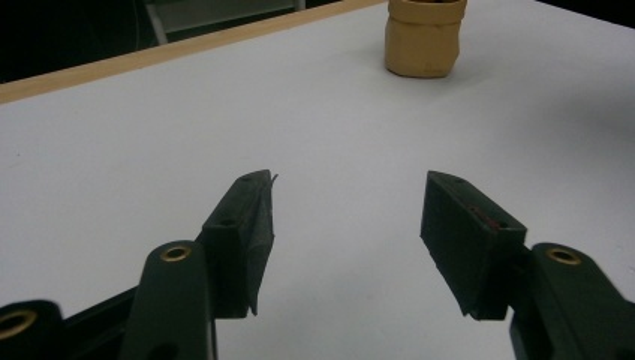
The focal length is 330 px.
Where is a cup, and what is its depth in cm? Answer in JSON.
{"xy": [424, 38], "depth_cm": 32.5}
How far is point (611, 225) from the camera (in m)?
0.224
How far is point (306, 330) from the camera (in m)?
0.177
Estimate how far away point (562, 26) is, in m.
0.462
